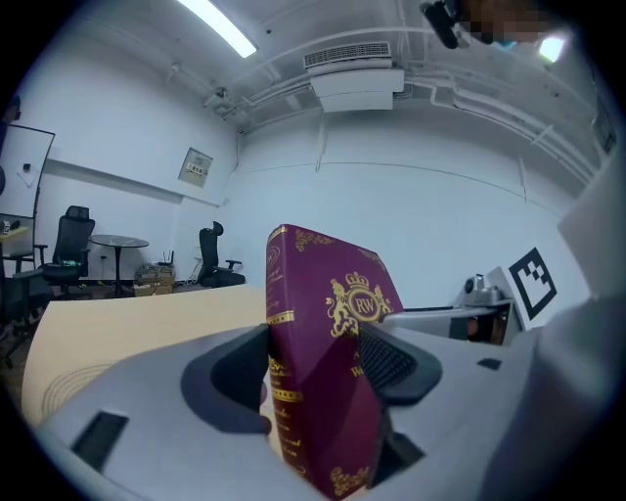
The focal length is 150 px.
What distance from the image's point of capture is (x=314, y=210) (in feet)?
5.468

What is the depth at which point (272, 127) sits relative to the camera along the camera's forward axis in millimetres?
2078

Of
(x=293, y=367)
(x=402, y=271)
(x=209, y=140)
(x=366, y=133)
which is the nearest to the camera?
(x=293, y=367)

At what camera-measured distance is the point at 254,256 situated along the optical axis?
198.6cm

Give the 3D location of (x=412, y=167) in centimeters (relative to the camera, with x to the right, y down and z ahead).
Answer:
(104.0, -89.5, 125.7)

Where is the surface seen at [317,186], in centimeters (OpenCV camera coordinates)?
(4.9, -79.2, 167.3)

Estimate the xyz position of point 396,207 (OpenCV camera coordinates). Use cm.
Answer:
(82.2, -44.3, 131.4)

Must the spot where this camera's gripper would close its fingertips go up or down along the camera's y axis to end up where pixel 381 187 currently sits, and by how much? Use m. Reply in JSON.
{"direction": "up", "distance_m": 0.732}

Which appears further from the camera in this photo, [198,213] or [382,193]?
[198,213]

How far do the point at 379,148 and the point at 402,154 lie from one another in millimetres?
274

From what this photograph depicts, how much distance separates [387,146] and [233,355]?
2.023 metres

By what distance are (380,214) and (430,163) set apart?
821 millimetres

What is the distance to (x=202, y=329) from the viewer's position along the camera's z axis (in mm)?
370

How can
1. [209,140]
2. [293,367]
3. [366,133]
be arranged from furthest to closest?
1. [209,140]
2. [366,133]
3. [293,367]

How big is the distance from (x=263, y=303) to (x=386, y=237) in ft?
4.028

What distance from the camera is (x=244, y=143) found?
2.343m

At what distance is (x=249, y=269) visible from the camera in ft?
6.606

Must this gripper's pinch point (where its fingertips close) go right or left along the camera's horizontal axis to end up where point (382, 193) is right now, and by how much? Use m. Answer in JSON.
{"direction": "right", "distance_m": 0.705}

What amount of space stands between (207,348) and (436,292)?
64.35 inches

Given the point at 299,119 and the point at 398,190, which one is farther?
the point at 299,119

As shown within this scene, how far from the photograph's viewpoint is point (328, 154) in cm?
164.6

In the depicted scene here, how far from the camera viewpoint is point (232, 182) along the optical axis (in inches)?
92.20

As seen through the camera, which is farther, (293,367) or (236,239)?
(236,239)

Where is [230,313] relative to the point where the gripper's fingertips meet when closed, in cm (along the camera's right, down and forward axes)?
(-33.6, 18.8, 40.6)

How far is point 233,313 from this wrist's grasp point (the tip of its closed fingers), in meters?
0.557

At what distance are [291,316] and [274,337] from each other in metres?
0.018

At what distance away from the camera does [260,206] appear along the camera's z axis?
6.579 ft
